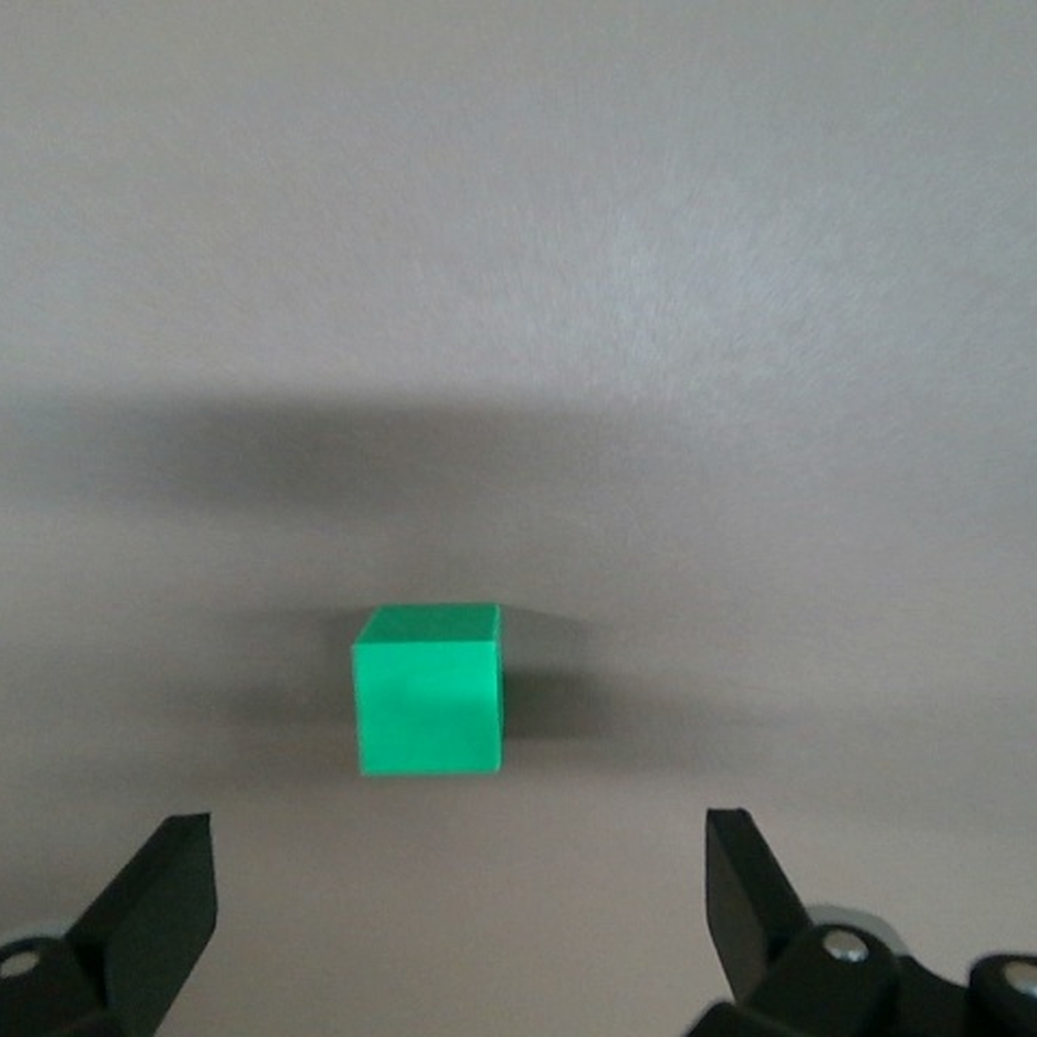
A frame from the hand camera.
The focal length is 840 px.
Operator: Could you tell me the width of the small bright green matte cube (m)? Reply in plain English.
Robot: The width across the small bright green matte cube works out to 0.035 metres.
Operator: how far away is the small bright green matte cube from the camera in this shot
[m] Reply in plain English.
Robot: The camera depth at the small bright green matte cube is 0.201 metres.
